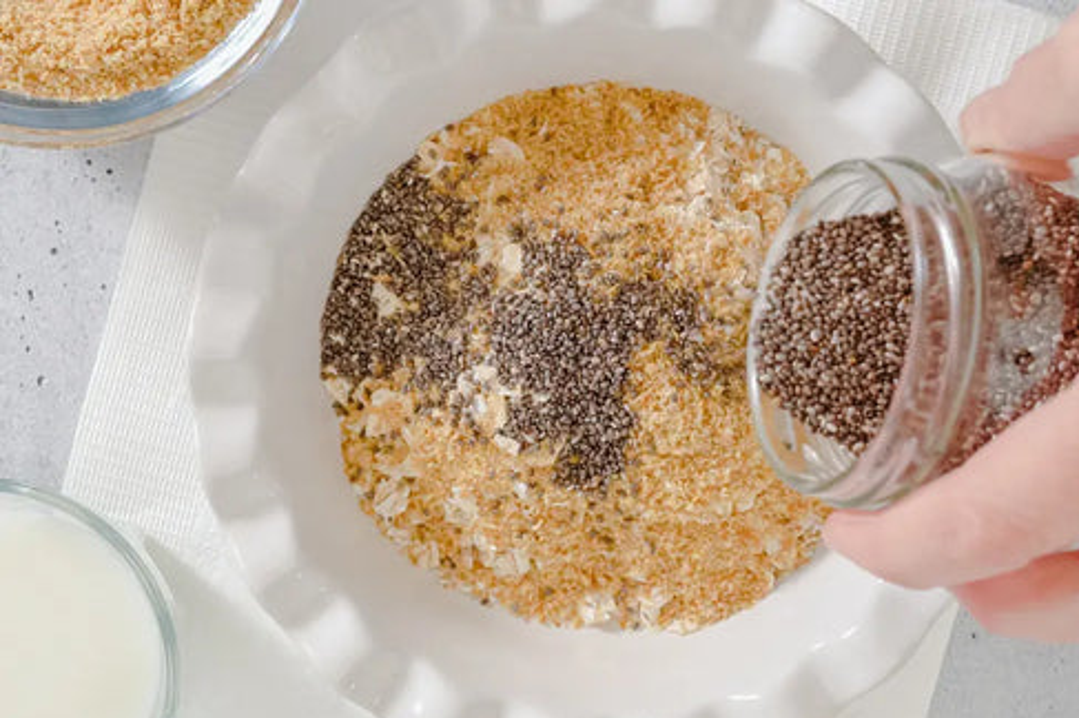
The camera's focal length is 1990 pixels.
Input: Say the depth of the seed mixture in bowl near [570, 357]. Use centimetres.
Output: ~60.3 cm.
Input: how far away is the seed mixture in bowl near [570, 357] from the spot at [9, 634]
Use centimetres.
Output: ~20.6 cm.
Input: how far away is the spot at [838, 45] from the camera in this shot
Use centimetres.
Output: ~59.2 cm.
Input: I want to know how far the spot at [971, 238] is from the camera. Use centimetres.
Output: ~51.7 cm.
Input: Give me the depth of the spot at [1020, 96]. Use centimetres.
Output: ~52.7 cm.
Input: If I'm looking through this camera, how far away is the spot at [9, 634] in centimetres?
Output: ~64.3 cm.
